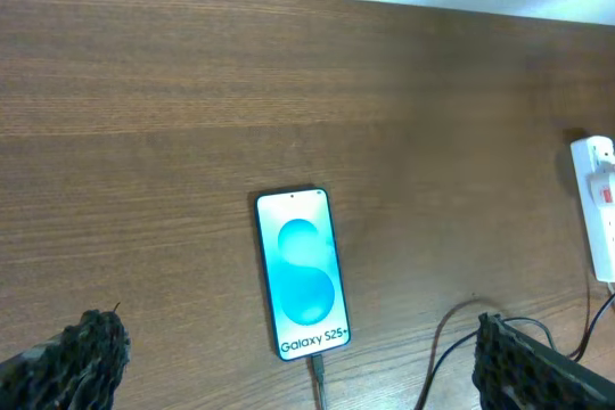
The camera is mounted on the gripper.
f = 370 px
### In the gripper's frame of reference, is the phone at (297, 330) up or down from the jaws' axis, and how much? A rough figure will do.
down: 7 inches

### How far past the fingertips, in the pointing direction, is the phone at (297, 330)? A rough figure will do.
8 inches

